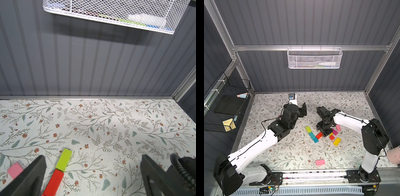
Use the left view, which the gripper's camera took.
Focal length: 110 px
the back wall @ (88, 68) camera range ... 520mm
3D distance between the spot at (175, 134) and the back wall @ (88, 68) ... 500mm
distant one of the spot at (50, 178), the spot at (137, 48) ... The spot at (137, 48)
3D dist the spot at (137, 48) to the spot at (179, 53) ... 242mm
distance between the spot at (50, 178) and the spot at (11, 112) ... 304mm
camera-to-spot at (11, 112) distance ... 440mm
